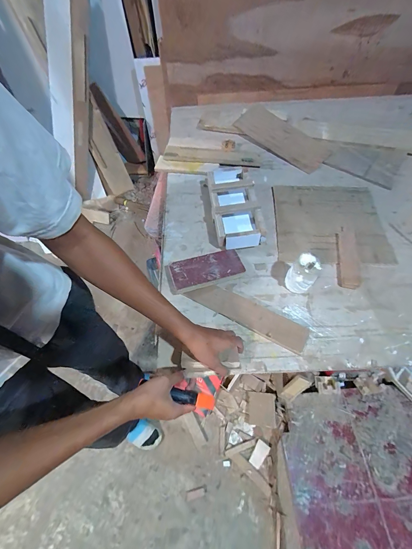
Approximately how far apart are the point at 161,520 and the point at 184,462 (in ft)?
0.64

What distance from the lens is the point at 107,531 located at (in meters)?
0.90

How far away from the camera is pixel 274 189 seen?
783 mm

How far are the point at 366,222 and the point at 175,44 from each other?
1335 mm

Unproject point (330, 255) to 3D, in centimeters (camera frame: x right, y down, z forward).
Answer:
(35.1, -5.3, 66.1)

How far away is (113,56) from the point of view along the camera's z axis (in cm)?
134.1

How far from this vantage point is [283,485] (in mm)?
865

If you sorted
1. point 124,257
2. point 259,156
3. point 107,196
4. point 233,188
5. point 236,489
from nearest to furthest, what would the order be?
point 124,257 < point 233,188 < point 259,156 < point 236,489 < point 107,196

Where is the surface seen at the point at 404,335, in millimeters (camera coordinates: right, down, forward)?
(466, 142, 551)

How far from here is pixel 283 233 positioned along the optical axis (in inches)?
27.53

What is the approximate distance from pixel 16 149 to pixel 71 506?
1.31 m

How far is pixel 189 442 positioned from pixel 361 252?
1018mm

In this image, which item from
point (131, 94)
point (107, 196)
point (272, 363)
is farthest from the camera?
point (107, 196)

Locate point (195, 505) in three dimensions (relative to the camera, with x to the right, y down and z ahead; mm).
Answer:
(-42, 917, 929)

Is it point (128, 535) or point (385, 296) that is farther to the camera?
point (128, 535)

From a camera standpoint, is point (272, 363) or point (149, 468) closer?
point (272, 363)

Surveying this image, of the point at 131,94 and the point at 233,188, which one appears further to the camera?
the point at 131,94

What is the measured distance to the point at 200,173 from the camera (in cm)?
81.7

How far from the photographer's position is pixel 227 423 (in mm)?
1054

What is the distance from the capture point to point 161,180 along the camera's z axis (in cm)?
88.5

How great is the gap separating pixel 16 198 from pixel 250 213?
0.56 metres

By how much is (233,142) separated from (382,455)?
1.30 meters

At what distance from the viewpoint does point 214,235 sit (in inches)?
28.05
